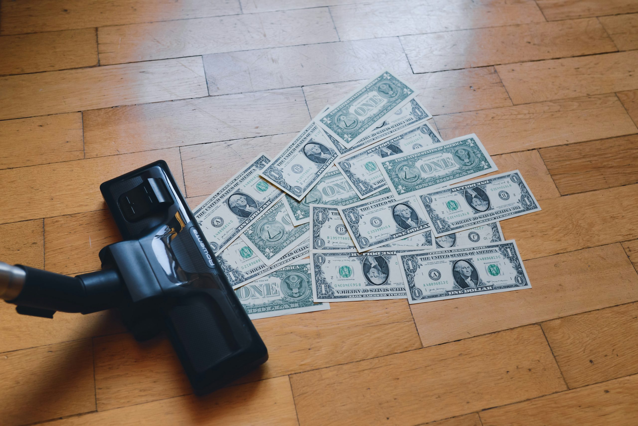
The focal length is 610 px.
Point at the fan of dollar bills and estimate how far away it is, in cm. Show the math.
Position in the image: (368, 211)
Edges: (202, 229), (531, 196)
Size in the image = √((531 − 202)² + (229 − 196)²) = 331 px
True size ≈ 44.5 cm
Depth = focal length × true size ÷ size in the image = 610 × 44.5 ÷ 331 = 82.0 cm
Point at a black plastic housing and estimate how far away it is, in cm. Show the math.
Position in the image: (176, 279)
Edges: (120, 176), (229, 381)
Size in the image = √((229 − 120)² + (381 − 176)²) = 232 px
True size ≈ 26.4 cm
Depth = focal length × true size ÷ size in the image = 610 × 26.4 ÷ 232 = 69.4 cm
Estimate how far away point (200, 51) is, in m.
0.92
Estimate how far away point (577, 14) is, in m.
1.02
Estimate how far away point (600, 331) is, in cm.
77.2
